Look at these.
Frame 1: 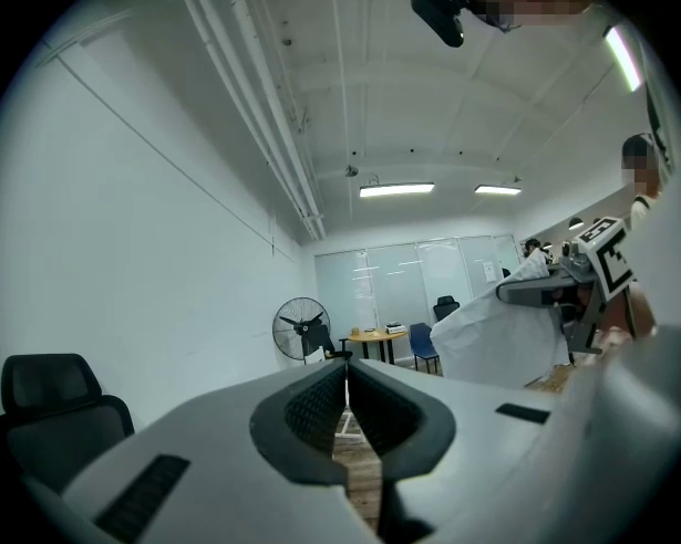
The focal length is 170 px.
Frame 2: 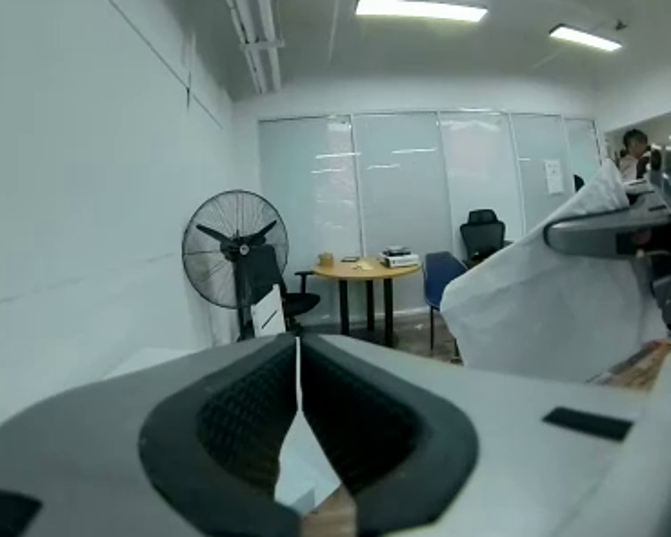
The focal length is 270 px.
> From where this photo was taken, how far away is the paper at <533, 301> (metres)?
approx. 0.22 m
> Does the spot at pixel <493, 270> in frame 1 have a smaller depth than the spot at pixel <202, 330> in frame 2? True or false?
false
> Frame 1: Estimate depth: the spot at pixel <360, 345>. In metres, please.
approx. 3.04 m
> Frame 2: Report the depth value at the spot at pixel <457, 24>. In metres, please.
approx. 2.63 m
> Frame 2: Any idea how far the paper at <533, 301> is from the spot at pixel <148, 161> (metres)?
approx. 1.43 m
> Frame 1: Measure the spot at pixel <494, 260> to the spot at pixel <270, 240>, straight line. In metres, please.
approx. 4.76 m
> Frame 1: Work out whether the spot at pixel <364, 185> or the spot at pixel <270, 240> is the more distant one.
the spot at pixel <364, 185>
